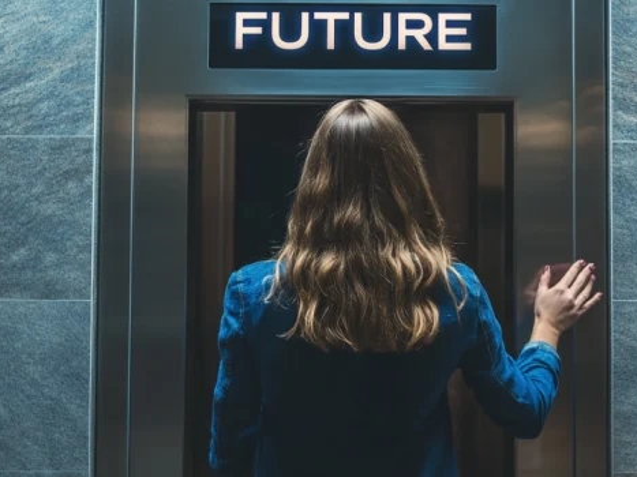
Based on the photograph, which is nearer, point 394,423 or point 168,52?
point 394,423

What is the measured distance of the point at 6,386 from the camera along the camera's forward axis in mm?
2683

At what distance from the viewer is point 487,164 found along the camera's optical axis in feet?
9.13

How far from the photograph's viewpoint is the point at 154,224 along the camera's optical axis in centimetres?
277

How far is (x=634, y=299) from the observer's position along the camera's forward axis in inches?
102

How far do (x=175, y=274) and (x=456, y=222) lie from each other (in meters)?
0.91

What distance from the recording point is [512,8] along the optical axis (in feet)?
9.02

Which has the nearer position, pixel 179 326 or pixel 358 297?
pixel 358 297

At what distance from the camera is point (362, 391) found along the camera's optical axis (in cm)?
165

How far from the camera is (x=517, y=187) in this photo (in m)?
2.73

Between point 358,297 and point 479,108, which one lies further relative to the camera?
point 479,108

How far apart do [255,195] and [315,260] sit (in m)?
1.24

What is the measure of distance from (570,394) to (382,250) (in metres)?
1.35

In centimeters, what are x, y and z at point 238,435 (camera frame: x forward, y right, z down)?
(177, -16, 40)

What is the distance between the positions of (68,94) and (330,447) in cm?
153

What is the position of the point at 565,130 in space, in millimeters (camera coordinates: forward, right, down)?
(2710, 773, -340)

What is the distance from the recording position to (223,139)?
111 inches

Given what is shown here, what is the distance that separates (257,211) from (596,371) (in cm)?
117

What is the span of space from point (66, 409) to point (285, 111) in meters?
1.14

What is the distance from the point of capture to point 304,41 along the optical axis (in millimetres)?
2753

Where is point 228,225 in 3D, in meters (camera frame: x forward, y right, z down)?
(2.83, -0.29, -0.04)
